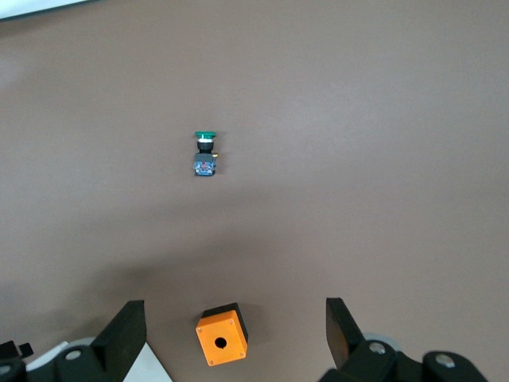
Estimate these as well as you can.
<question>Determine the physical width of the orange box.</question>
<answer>Approximately 8.6 centimetres.</answer>
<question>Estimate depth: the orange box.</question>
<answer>Approximately 55.2 centimetres.</answer>
